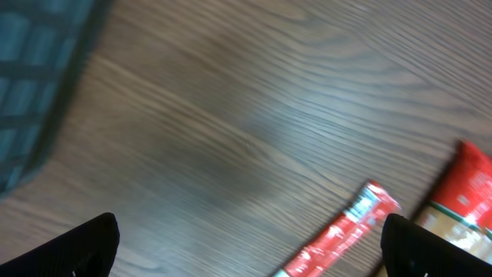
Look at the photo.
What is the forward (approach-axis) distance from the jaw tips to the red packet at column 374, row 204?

114 mm

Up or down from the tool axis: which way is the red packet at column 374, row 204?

down

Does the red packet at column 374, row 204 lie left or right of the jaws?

right

